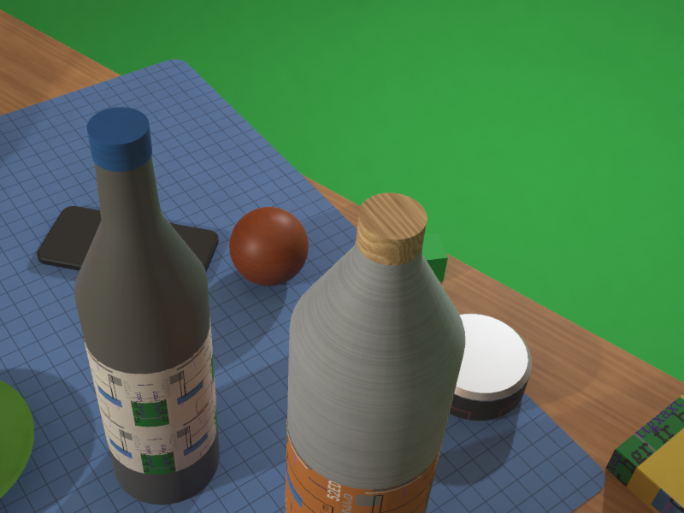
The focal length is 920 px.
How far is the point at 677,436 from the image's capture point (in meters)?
0.673

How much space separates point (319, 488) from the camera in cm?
49.8

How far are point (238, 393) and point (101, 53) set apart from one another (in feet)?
5.499

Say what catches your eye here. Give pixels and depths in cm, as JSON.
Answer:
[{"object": "ball", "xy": [268, 246], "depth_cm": 74.2}, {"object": "can", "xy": [490, 370], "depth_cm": 69.5}, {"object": "bottle", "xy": [146, 325], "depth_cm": 50.6}]

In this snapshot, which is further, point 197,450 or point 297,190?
point 297,190

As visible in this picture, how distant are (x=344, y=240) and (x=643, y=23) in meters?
1.887

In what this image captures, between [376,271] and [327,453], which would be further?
[327,453]

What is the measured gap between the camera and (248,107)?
6.831 feet

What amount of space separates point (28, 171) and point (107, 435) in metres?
0.361

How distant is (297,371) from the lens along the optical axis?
451mm

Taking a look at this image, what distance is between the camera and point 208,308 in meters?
0.547

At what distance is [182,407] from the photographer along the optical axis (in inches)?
22.40

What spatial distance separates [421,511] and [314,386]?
0.145 m

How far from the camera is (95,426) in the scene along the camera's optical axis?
2.236 feet

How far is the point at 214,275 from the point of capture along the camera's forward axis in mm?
794

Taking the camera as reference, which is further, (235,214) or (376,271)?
(235,214)

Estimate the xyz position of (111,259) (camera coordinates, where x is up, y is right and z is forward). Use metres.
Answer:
(-0.002, -0.123, 0.492)

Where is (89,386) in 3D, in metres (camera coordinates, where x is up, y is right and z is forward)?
(-0.099, -0.194, 0.706)
